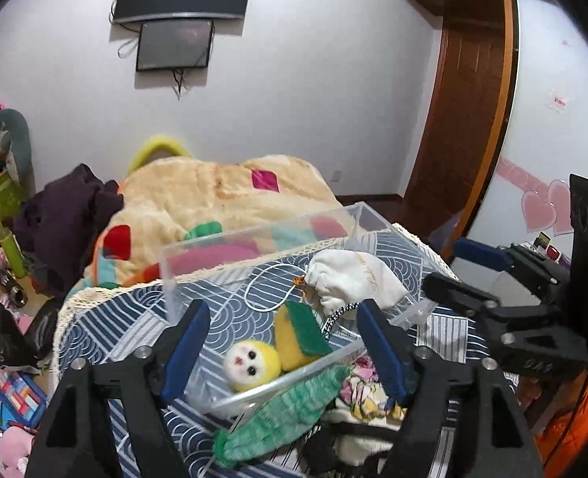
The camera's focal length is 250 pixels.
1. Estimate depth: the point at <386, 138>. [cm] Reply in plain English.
The depth is 193.2cm.
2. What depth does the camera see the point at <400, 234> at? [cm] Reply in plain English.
Its depth is about 27.2cm.
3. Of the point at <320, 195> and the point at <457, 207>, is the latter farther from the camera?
Yes.
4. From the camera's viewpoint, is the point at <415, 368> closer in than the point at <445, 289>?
Yes.
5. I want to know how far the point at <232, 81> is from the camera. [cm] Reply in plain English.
It's about 118.5cm away.
